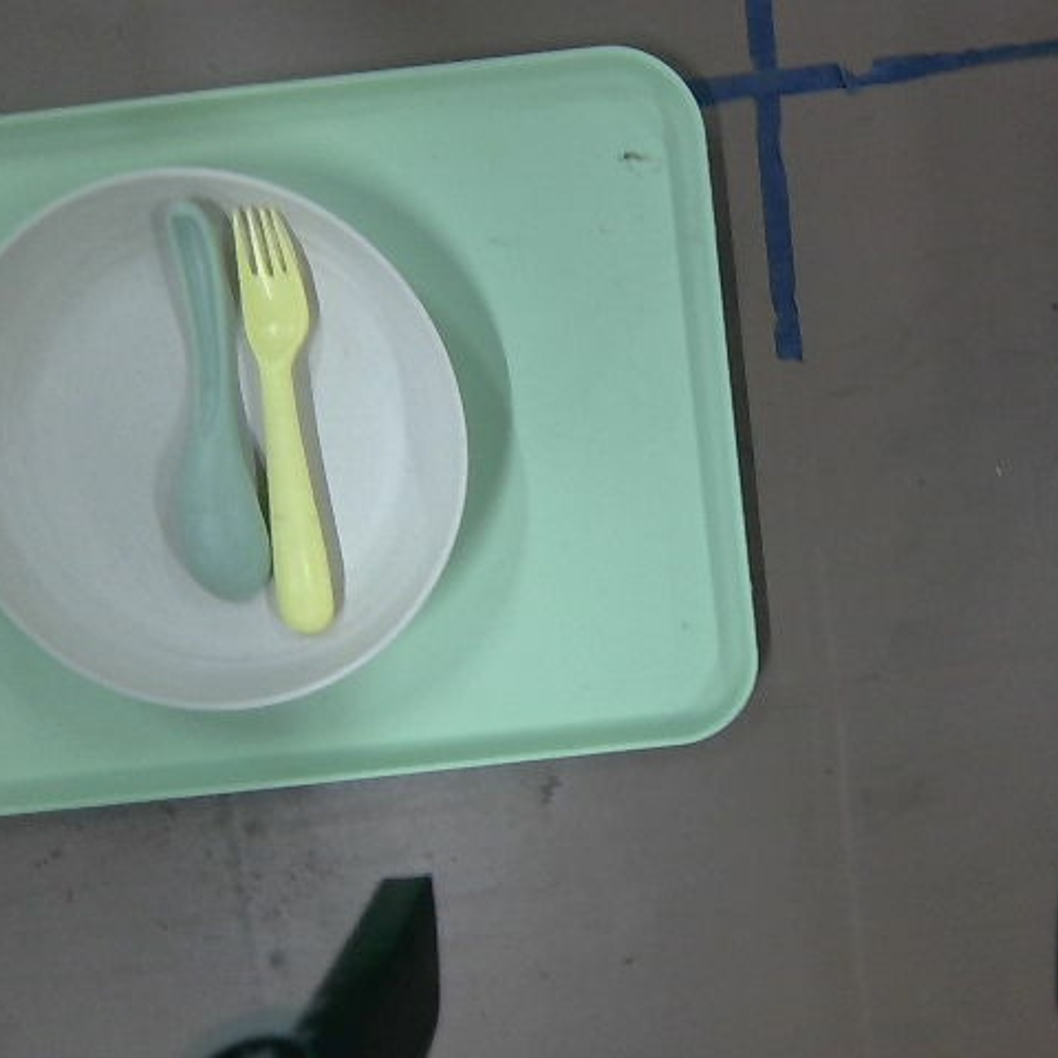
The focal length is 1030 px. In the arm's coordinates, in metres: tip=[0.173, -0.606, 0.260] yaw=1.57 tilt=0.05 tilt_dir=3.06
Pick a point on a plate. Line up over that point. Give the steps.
Plate: at (71, 347)
Going straight down, the gripper lands at: (695, 631)
Gap right in the image ~ -0.240 m
Gap up in the image ~ 0.118 m
Image right, in the arm's axes = (cos(yaw), sin(yaw)) = (cos(1.57), sin(1.57)) = (0.001, 1.000)
Image up, in the arm's axes = (-sin(yaw), cos(yaw)) = (-1.000, 0.001)
Move = gap right * image right + gap up * image up = -0.240 * (0.001, 1.000) + 0.118 * (-1.000, 0.001) = (-0.118, -0.240) m
New position = tip + move = (0.173, -0.606) + (-0.118, -0.240) = (0.055, -0.846) m
Length of the move = sqrt((-0.118)**2 + (-0.240)**2) = 0.267 m
Lined up already (within 0.02 m)? 0.267 >= 0.02, so no
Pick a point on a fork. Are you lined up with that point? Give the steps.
Fork: at (276, 314)
Going straight down, the gripper lands at: (695, 631)
Gap right in the image ~ -0.157 m
Gap up in the image ~ 0.128 m
Image right, in the arm's axes = (cos(yaw), sin(yaw)) = (cos(1.57), sin(1.57)) = (0.001, 1.000)
Image up, in the arm's axes = (-sin(yaw), cos(yaw)) = (-1.000, 0.001)
Move = gap right * image right + gap up * image up = -0.157 * (0.001, 1.000) + 0.128 * (-1.000, 0.001) = (-0.128, -0.157) m
New position = tip + move = (0.173, -0.606) + (-0.128, -0.157) = (0.045, -0.763) m
Length of the move = sqrt((-0.128)**2 + (-0.157)**2) = 0.203 m
Lined up (within 0.02 m)? 0.203 >= 0.02, so no
